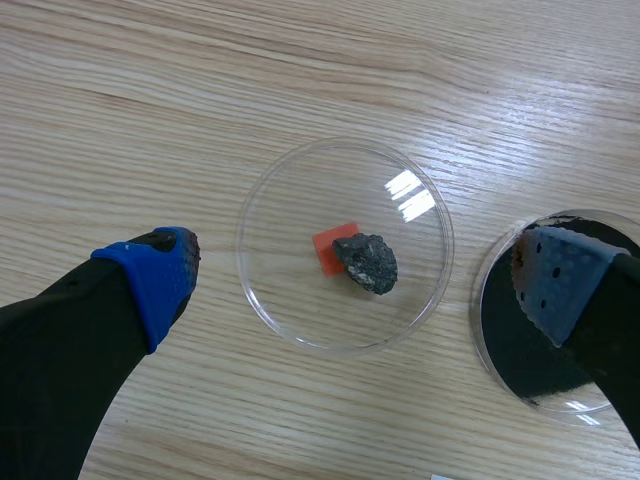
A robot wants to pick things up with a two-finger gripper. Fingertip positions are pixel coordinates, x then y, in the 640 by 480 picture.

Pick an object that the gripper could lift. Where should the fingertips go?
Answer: [[323, 285], [409, 239]]

